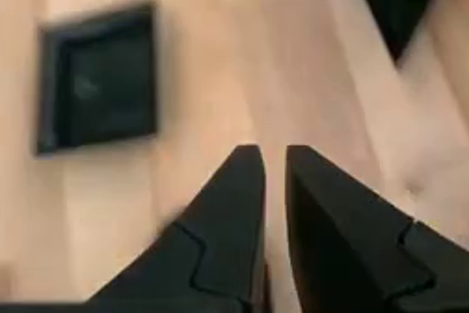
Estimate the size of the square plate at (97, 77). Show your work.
Actual size ≈ 6.1 cm
Edges: (97, 13), (97, 144)
Size in the image = 144 − 13 = 131 px
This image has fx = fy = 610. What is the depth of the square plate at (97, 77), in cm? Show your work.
Distance = focal length × actual size / size in the image = 610 × 6.1 / 131 = 28.4 cm
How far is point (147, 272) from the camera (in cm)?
6.3
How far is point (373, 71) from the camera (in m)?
0.231
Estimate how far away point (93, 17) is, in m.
0.286
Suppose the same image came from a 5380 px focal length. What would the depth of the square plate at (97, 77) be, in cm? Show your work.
Distance = focal length × actual size / size in the image = 5380 × 6.1 / 131 = 250.5 cm
